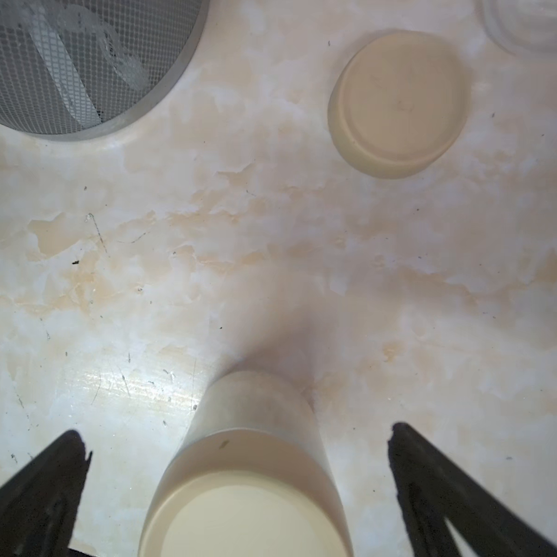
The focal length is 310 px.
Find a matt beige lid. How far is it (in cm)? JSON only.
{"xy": [398, 105], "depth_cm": 20.6}
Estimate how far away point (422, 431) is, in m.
0.215
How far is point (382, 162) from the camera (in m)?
0.207
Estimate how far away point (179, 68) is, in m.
0.227
